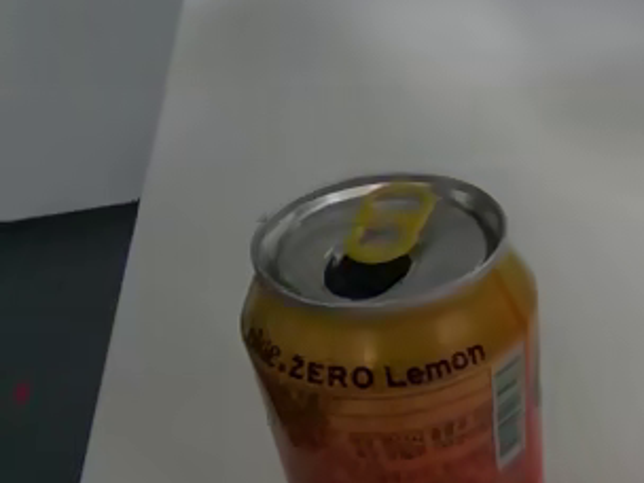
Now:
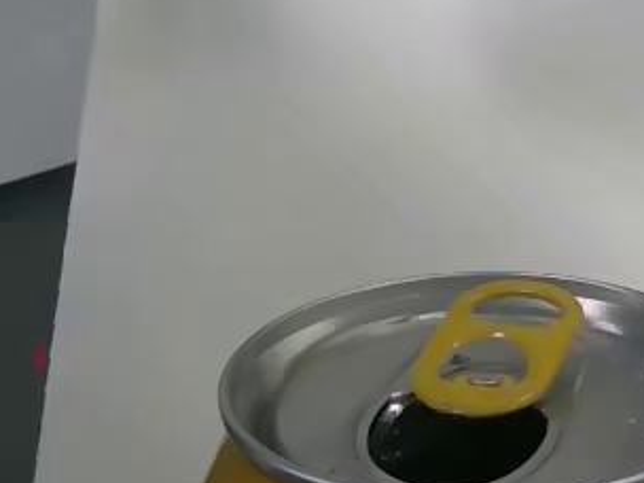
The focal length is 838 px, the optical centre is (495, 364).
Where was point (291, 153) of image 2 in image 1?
[358, 139]
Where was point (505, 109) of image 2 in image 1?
[555, 126]
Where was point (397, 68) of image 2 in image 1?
[457, 90]
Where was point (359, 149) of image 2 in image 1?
[421, 141]
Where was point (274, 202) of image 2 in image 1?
[342, 171]
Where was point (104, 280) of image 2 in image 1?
[178, 213]
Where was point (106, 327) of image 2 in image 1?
[179, 246]
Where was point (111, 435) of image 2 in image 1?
[180, 324]
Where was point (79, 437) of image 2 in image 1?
[149, 323]
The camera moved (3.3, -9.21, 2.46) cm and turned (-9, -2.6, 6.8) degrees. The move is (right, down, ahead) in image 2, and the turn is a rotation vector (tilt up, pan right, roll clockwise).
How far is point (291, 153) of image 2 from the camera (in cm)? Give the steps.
Same point in image 1: (358, 139)
Lens distortion: small
With the camera's turn undone = (358, 139) rotated by (9, 2.6, -6.8) degrees = (355, 10)
Disparity in y = 10 − 153 = -143 px
Pixels from centre = 10 − 364 = -354 px
Depth = (focal length × move down − pixels from centre × move ahead) / disparity = (838 × (-9.21) − (-354) × 2.46) / (-143) = (-7717.98 − (-870.84)) / (-143) = -6847.14 / (-143) = 47.9 cm
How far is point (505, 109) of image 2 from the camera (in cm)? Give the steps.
Same point in image 1: (555, 126)
Lens distortion: small
With the camera's turn undone = (555, 126) rotated by (9, 2.6, -6.8) degrees = (560, -33)
Disparity in y = -33 − 109 = -142 px
Pixels from centre = -33 − 364 = -397 px
Depth = (focal length × move down − pixels from centre × move ahead) / disparity = (838 × (-9.21) − (-397) × 2.46) / (-142) = (-7717.98 − (-976.62)) / (-142) = -6741.36 / (-142) = 47.5 cm
